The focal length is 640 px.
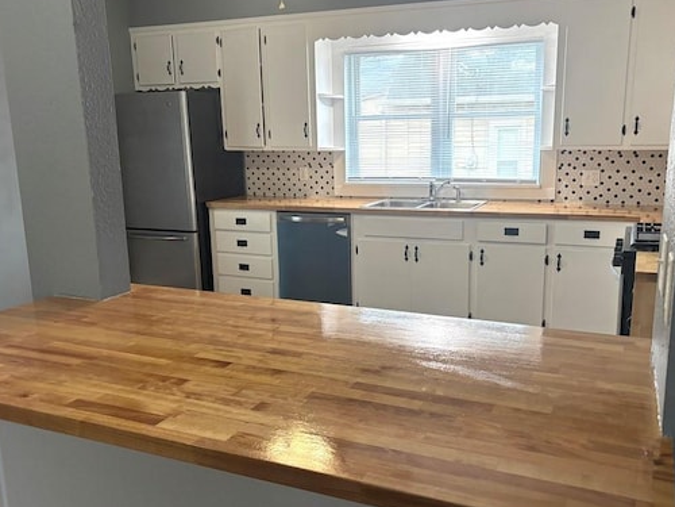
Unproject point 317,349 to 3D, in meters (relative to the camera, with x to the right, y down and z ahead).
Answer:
(-0.04, 0.21, 1.38)

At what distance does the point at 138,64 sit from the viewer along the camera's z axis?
16.3 feet

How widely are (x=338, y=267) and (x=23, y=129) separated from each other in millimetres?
2658

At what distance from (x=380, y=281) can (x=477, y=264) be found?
66 cm

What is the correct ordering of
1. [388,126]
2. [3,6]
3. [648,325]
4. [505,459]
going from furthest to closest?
[388,126], [648,325], [3,6], [505,459]

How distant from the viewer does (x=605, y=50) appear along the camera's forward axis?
3699 millimetres

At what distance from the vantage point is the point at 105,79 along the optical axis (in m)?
1.80

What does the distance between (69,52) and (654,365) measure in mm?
1589

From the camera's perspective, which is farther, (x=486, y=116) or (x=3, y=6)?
(x=486, y=116)

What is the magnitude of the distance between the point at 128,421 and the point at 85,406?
4.6 inches

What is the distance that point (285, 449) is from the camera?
3.13 ft

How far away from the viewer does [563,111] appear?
3866 millimetres

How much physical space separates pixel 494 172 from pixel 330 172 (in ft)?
4.02

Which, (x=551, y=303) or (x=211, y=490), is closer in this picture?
(x=211, y=490)

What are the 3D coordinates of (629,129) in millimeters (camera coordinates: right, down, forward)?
(1721, -730, 3730)

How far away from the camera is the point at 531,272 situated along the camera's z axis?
3.83m

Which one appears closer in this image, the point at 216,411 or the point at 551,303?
the point at 216,411

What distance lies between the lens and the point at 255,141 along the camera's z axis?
471 cm

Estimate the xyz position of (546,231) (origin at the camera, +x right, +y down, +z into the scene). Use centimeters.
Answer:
(124, -13, 376)

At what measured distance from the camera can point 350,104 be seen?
4.73 meters

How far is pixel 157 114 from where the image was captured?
4404 millimetres

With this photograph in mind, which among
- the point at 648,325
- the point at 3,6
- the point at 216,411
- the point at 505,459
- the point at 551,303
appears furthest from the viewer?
the point at 551,303

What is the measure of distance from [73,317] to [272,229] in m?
2.80
